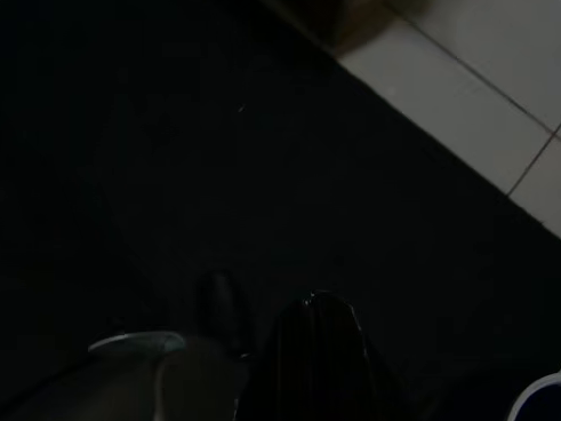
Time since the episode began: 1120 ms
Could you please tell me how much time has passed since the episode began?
1120 ms have passed since the episode began.
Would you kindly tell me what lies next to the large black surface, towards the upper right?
White tiles with dark lines between them lie next to the black surface.
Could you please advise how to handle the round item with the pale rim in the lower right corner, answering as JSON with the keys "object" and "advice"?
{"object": "round item with a pale rim", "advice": "Approach slowly, grip it gently and keep it level, as it may be open and hold something."}
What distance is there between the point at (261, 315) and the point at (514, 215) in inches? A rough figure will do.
15
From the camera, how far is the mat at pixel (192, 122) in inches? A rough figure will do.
26
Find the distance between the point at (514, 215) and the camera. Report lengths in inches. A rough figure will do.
27
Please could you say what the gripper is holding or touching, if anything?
The photo is too dark to tell whether the gripper is holding or touching anything.
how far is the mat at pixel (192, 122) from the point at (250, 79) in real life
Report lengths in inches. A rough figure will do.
4
